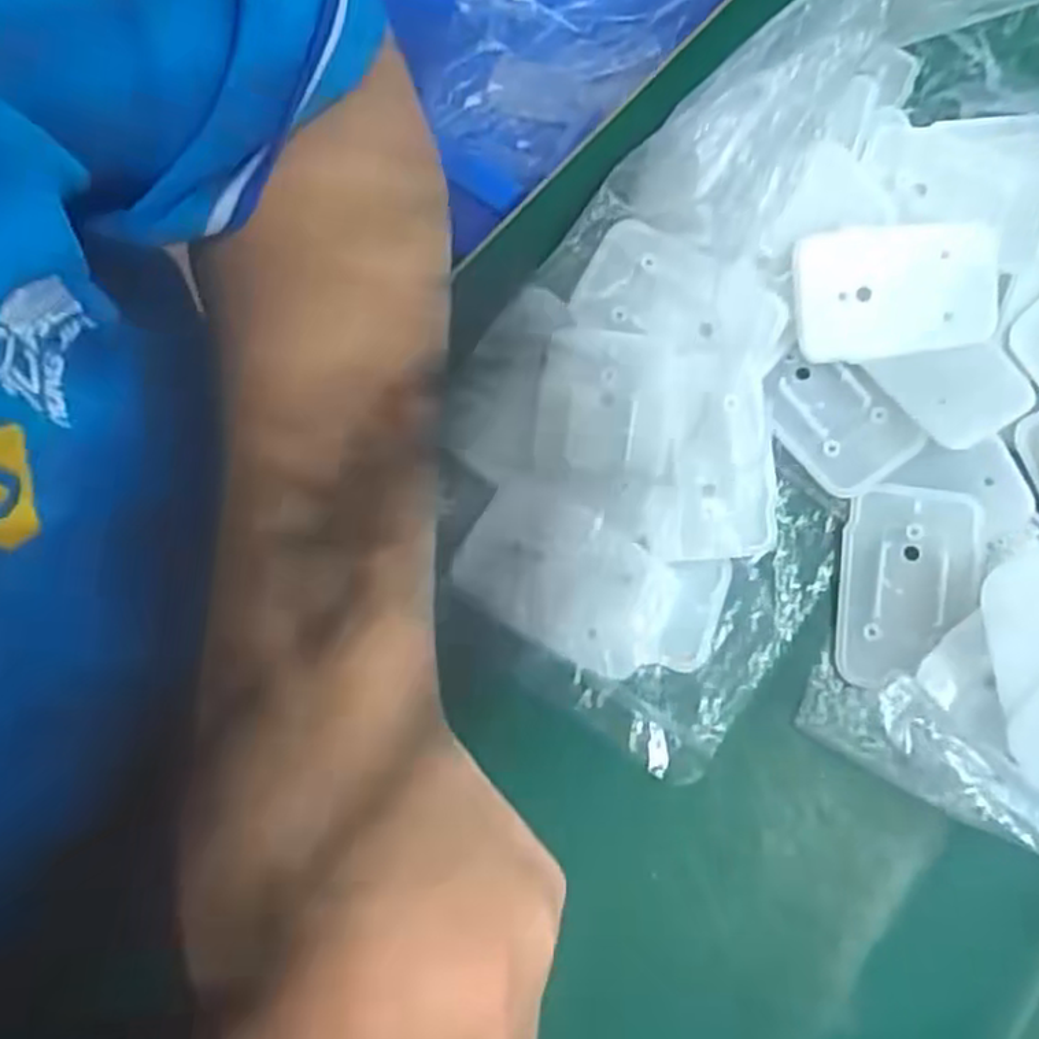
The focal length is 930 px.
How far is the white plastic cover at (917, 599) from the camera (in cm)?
30.9
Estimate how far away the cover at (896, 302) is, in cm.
31.7
